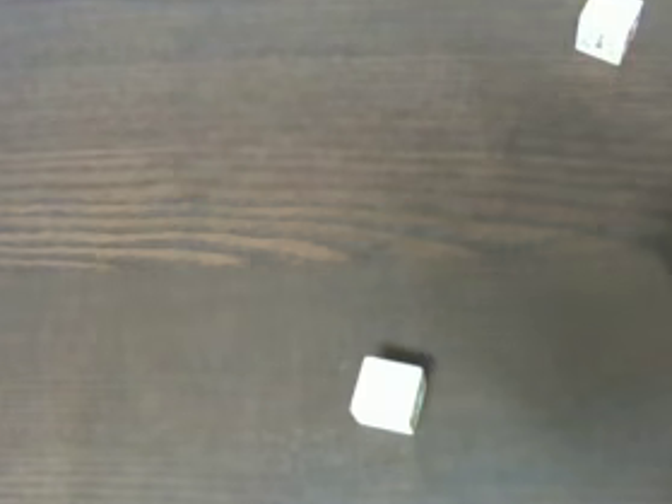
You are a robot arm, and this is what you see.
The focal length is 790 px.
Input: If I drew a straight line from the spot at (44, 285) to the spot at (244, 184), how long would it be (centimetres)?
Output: 12.7 cm
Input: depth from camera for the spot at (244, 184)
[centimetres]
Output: 49.4 cm
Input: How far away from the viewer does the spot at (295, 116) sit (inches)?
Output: 20.0 in
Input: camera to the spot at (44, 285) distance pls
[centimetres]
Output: 48.9 cm
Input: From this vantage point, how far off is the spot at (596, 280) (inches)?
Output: 16.8 in
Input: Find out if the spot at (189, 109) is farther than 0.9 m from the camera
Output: no
